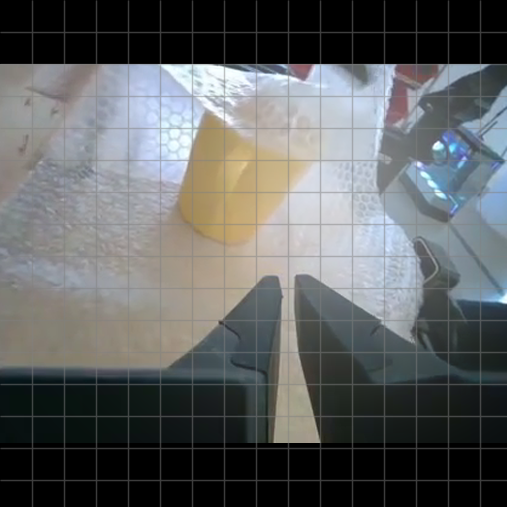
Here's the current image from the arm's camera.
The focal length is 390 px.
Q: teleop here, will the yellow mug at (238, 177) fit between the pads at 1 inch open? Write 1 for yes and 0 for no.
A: 0
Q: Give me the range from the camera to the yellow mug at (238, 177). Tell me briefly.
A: 10.3 inches, roughly.
